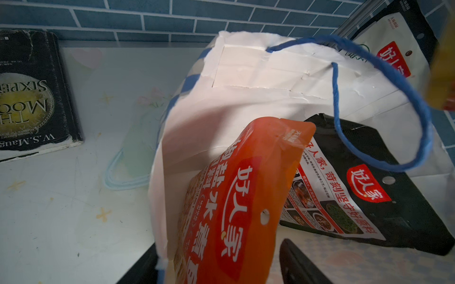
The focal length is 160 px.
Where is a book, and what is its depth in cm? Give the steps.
Location: (40, 128)
Endpoints: (41, 31), (41, 153)
Size in the image = 153 − 31 = 122 px
Physical size ≈ 22.0 cm
Depth = focal length × physical size ÷ size in the image = 160 × 22.0 ÷ 122 = 28.9 cm
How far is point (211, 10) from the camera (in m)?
0.38
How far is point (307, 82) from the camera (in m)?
0.17
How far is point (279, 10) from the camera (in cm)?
43.8
